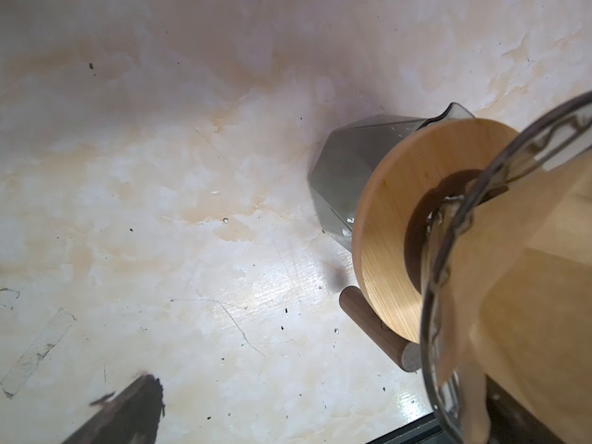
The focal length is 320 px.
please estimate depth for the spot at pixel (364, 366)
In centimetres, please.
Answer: 27.8
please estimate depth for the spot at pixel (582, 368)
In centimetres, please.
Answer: 11.0
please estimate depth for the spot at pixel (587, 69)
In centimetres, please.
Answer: 25.5
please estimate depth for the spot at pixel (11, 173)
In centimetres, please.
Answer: 19.6
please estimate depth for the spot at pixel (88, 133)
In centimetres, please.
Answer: 19.9
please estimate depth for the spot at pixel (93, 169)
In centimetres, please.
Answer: 20.4
